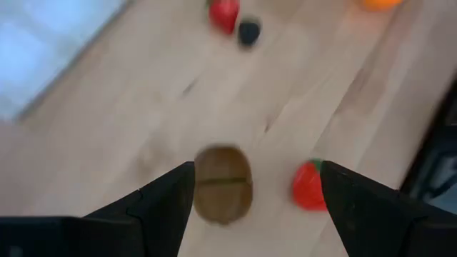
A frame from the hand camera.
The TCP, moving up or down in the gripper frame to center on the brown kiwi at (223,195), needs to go 0.05 m down.
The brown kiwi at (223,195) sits 0.08 m from the gripper's fingertips.
